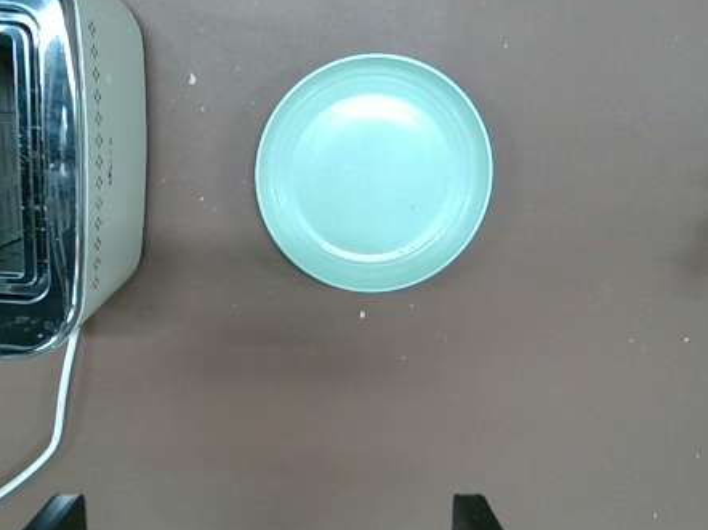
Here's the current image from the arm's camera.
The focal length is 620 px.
Let me check the distance from the point at (324, 282) to the point at (36, 265). A string stretched from the point at (324, 282) to the point at (36, 265) would measure 25.8cm.
dist the point at (66, 375) to the point at (580, 261)? The vector from the point at (66, 375) to the point at (580, 261) has a length of 48.3cm.
i need the depth for the point at (324, 282) The camera depth at the point at (324, 282) is 55.5cm.
Along the viewing direction, how far away is the point at (36, 265)? Measured from the camera, the point at (36, 265) is 35.4cm away.
Need depth of the point at (66, 375) from the camera. The point at (66, 375) lies at roughly 55.0cm from the camera.
Give me the range from the camera to the point at (194, 50). The camera's distance to the point at (194, 50) comes out to 50.5cm.
How far off is the point at (580, 261) from whoever took this picture? The point at (580, 261) lies at roughly 58.1cm from the camera.
